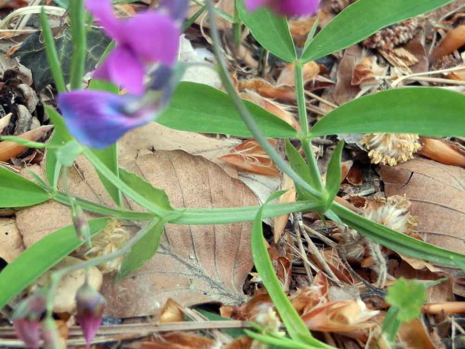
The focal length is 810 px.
**Question:** Can you estimate how wide the green stem @ x=197, y=212 actually is? Tell me briefly.
**Answer:** Probably around 0.004 metres.

**Question:** How big is the slender plant stem @ x=305, y=127 along its longest side? Tell me briefly.
**Answer:** Maybe 0.035 metres.

**Question:** Please work out how wide the large dried beech leaf @ x=187, y=245 is. Tell me briefly.
**Answer:** Maybe 0.043 metres.

